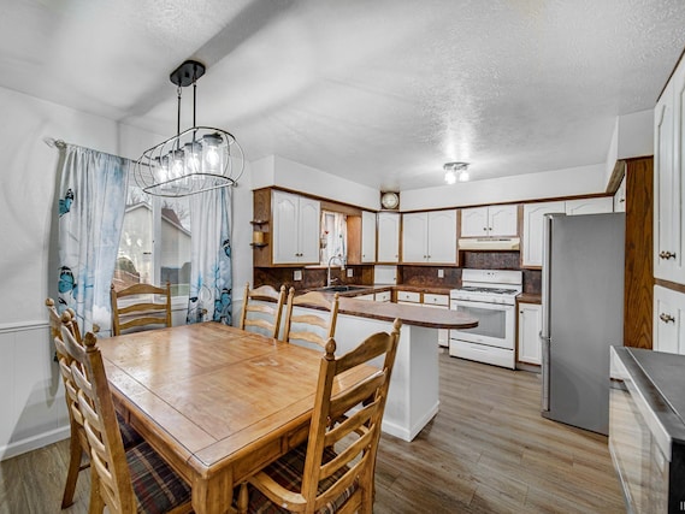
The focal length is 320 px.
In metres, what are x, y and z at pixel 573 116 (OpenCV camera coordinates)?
(1.73, -1.06, 2.48)

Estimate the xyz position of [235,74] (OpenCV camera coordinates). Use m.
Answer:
(-0.65, -1.09, 1.86)

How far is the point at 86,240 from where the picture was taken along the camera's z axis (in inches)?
89.4

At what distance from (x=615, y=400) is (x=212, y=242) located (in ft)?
9.97

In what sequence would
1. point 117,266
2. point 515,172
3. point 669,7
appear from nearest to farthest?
point 669,7 < point 117,266 < point 515,172

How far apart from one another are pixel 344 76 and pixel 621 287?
8.30 feet

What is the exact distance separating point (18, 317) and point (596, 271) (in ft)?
14.0

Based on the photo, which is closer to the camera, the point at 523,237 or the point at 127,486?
the point at 127,486

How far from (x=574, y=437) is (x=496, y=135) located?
8.17ft

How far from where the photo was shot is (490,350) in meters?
4.03

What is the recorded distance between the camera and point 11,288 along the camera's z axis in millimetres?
2039

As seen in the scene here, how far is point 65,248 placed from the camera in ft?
7.18

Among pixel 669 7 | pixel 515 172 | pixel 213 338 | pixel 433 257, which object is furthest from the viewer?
pixel 433 257

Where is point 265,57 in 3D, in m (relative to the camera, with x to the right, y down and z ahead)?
(-0.42, -1.09, 1.70)

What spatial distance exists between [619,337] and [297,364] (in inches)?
97.1

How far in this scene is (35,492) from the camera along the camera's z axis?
1.71 m

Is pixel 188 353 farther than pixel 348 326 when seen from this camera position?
No

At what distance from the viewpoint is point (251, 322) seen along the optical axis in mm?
2469

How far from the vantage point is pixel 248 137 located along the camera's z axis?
292 cm

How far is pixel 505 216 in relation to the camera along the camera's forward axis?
14.3 feet

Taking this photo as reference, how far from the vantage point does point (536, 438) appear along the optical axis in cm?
245

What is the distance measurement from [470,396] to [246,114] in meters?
3.22

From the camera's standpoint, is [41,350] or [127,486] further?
[41,350]
